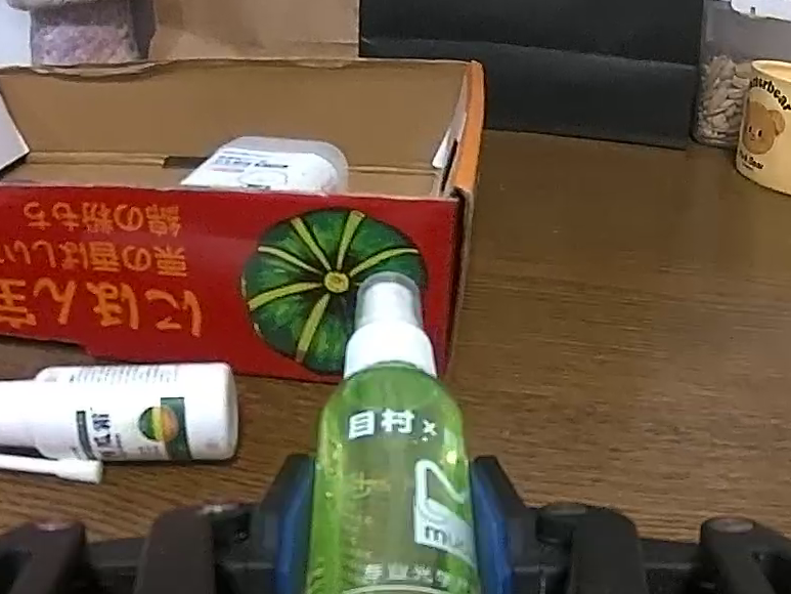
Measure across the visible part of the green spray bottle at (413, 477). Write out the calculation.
Real span: about 2.7 cm
Endpoints: (316, 477), (468, 477)
Apparent span = 468 - 316 = 152 px
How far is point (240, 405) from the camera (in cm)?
25.6
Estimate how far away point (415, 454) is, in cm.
13.2
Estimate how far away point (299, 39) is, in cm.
61.4
